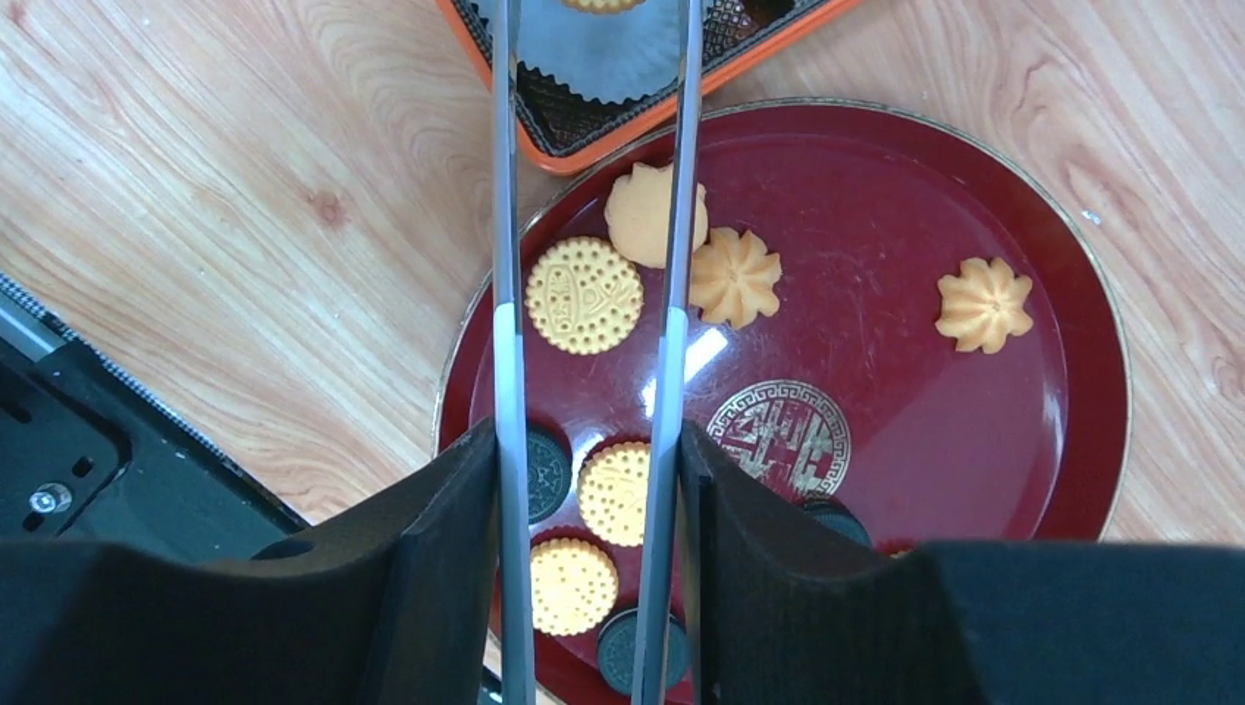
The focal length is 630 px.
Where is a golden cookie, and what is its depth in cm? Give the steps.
Location: (585, 293)
Opposite edges: (542, 255), (624, 337)
Span in the image = sqrt((624 - 542)^2 + (337 - 255)^2) = 116 px
True span: about 4.8 cm
Depth = focal length * true span / span in the image = 630 * 4.8 / 116 = 26.1 cm
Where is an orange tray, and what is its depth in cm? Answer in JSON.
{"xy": [573, 128], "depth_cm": 22.6}
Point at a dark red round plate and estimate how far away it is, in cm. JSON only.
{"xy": [966, 444], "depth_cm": 29.6}
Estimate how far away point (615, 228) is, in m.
0.250
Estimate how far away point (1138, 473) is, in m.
0.309
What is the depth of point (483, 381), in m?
0.273
